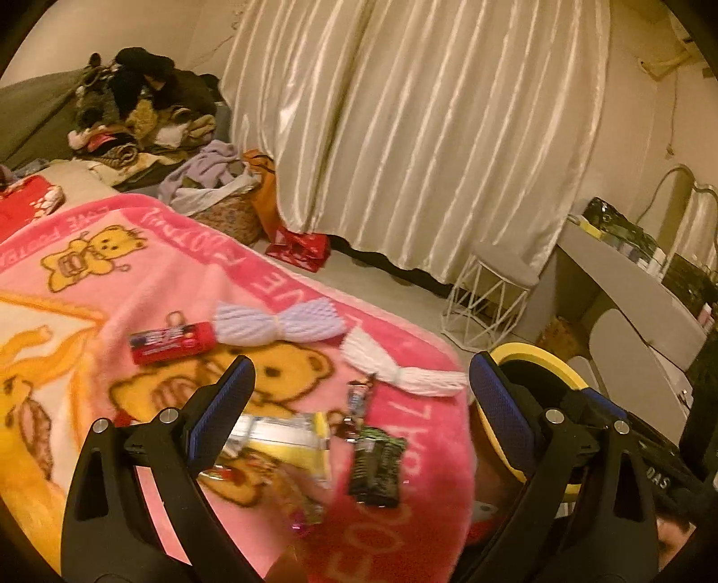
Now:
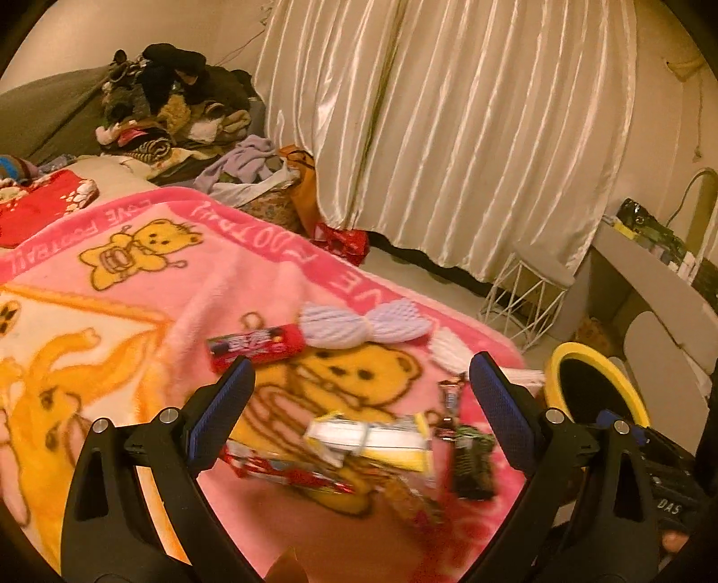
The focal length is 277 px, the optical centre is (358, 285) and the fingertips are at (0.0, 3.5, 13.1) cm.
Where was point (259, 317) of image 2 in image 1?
[181, 316]
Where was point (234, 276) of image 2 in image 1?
[165, 278]
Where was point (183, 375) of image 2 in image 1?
[110, 365]
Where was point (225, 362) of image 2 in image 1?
[143, 354]
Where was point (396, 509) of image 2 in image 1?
[279, 503]
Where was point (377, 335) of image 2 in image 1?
[287, 333]
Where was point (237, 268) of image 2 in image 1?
[170, 271]
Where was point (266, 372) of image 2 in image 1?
[179, 366]
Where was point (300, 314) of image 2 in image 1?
[214, 312]
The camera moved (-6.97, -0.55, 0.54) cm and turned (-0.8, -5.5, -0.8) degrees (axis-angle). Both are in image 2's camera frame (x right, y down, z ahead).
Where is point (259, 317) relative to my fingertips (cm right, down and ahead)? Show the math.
Match in image 1: (181, 316)
Lens distortion: too large to triangulate
Depth ≈ 28.1 cm
Right of the camera ≈ -10.6 cm
Down from the camera ≈ 3.5 cm
From the fingertips = (right, down, depth) - fingertips = (-10.6, 3.5, 28.1) - (0.0, 3.5, 13.1) = (-10.6, 0.0, 15.0) cm
Would closing now pinch that exact spot? no
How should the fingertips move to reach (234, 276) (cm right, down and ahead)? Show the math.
Match in image 1: (165, 278)
Lens distortion: too large to triangulate
Depth ≈ 31.6 cm
Right of the camera ≈ -15.3 cm
Down from the camera ≈ -1.1 cm
From the fingertips = (right, down, depth) - fingertips = (-15.3, -1.1, 31.6) - (0.0, 3.5, 13.1) = (-15.3, -4.6, 18.5) cm
Would closing now pinch that exact spot? no
